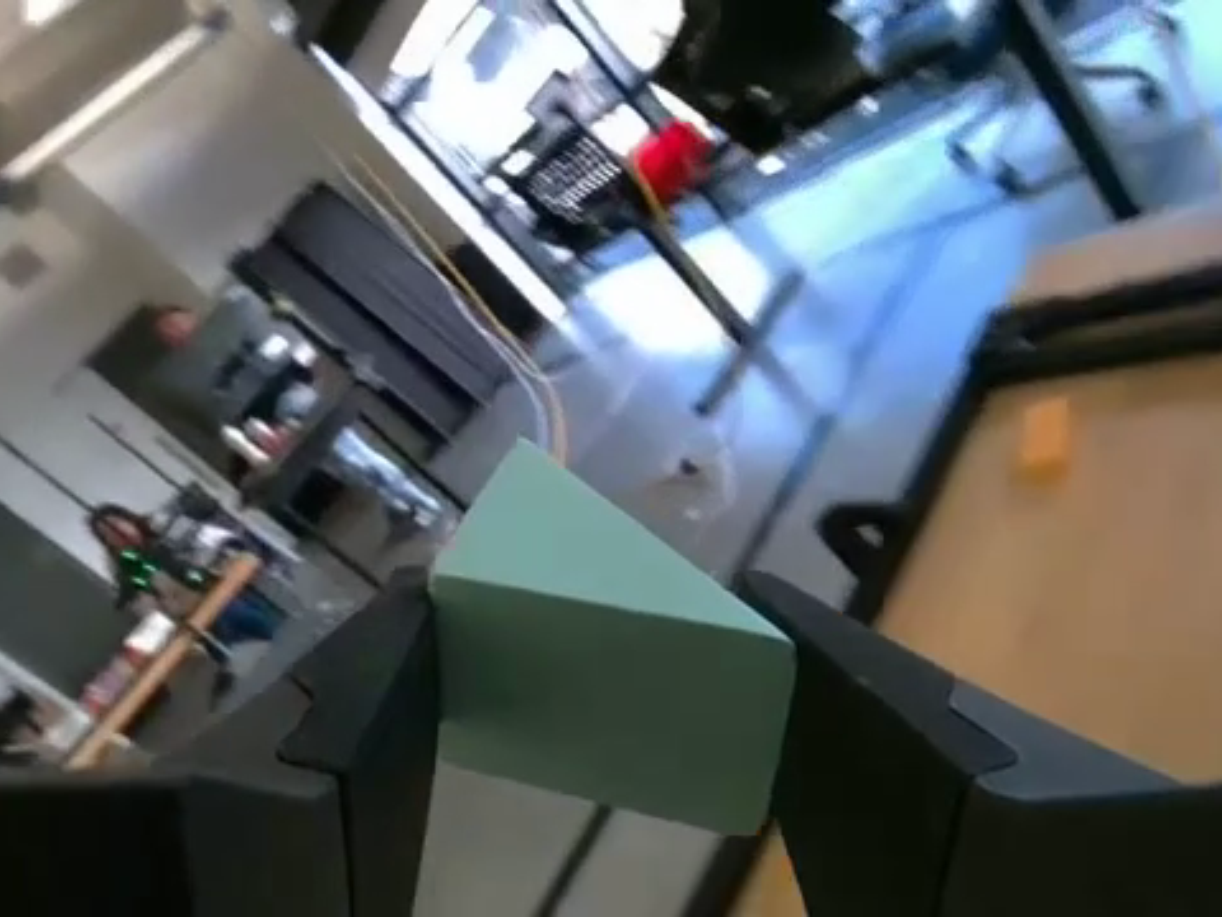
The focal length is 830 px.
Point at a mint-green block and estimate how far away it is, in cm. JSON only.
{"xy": [614, 666], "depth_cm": 9.0}
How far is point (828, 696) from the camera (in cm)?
7.8
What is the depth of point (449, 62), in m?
3.154
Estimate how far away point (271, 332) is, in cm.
231.9
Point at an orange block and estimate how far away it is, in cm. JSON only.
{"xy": [1045, 424], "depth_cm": 57.5}
